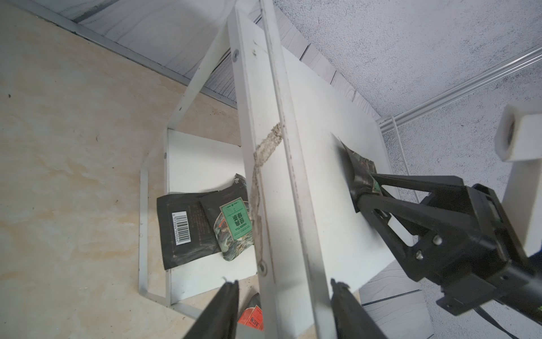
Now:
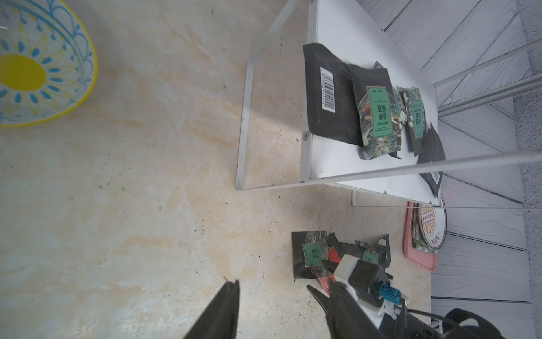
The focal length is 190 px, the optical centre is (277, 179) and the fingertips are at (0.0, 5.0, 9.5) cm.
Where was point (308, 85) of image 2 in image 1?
[162, 232]
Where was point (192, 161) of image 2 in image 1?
[85, 285]
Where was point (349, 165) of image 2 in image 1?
[214, 272]
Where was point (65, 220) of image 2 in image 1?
out of view
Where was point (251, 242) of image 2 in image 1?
[163, 336]
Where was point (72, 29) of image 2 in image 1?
out of view
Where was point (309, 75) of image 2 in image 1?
[163, 223]
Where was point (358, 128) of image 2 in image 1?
[216, 241]
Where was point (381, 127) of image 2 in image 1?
[239, 230]
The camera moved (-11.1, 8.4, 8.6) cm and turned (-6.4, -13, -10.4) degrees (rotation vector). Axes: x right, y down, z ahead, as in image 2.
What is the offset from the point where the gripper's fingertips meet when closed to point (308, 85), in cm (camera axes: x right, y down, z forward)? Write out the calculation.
In image 1: (162, 232)
Lens distortion: small, but non-square pixels can throw off triangulation
Estimated depth ~ 16.1 cm
Right of the camera ~ 2.6 cm
Down from the camera ~ -7.5 cm
From the fingertips = (right, down, depth) - fingertips = (2.6, -7.5, 16.1) - (0.0, 5.0, 9.5) = (2.6, -12.5, 6.6) cm
Between the fingers? no
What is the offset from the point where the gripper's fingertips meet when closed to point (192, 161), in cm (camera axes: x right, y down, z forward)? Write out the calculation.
In image 1: (85, 285)
Lens distortion: small, but non-square pixels can throw off triangulation
Estimated depth ~ 25.5 cm
Right of the camera = (x - centre x) * depth / focal length = (192 - 277) * 25.5 / 190 = -11.4 cm
Down from the camera = (y - centre y) * depth / focal length = (161 - 179) * 25.5 / 190 = -2.4 cm
From the fingertips = (right, down, depth) - fingertips = (-11.4, -2.4, 25.5) - (0.0, 5.0, 9.5) = (-11.4, -7.4, 16.0) cm
Between the fingers? no
